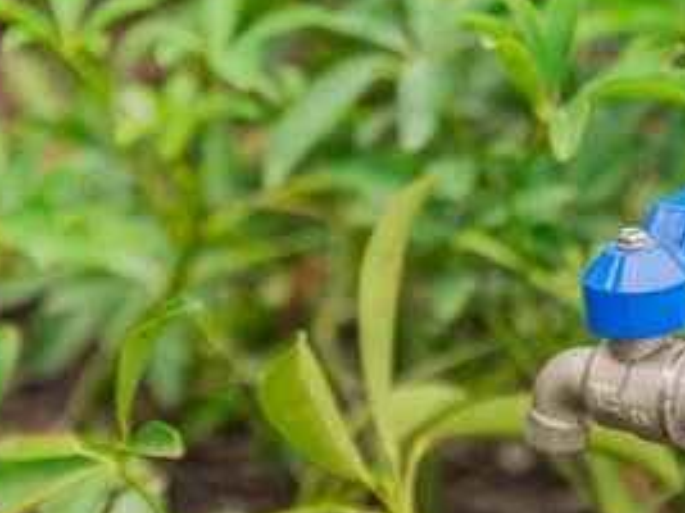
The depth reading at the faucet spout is 65.7cm.
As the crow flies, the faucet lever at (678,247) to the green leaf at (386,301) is 11.4cm.
